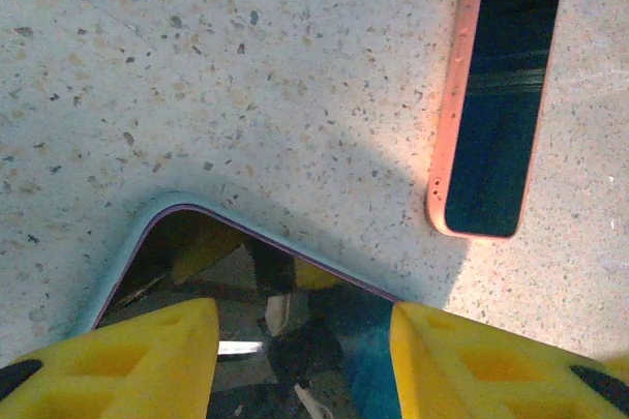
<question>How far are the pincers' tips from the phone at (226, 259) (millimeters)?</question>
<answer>39 mm</answer>
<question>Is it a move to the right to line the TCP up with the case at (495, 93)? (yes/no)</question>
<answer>yes</answer>
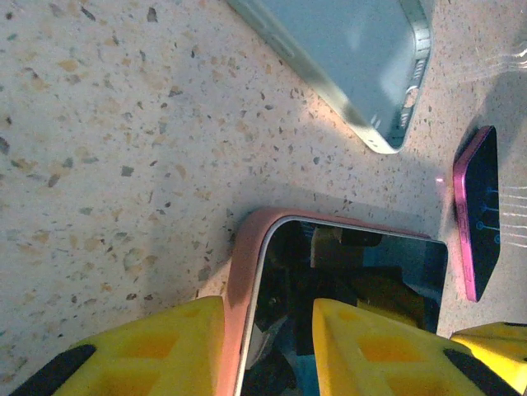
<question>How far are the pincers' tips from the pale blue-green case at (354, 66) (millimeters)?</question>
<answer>107 mm</answer>
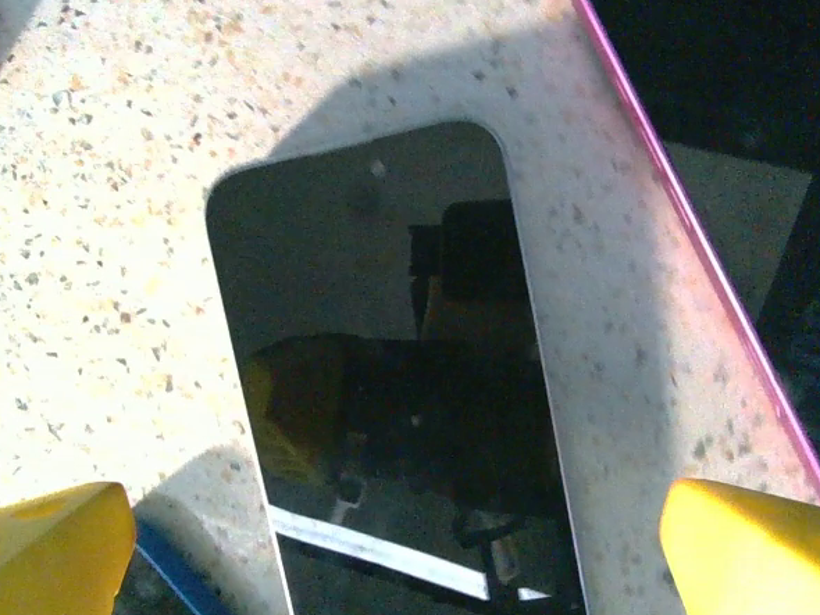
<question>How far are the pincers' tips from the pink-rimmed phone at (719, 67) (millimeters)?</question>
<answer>108 mm</answer>
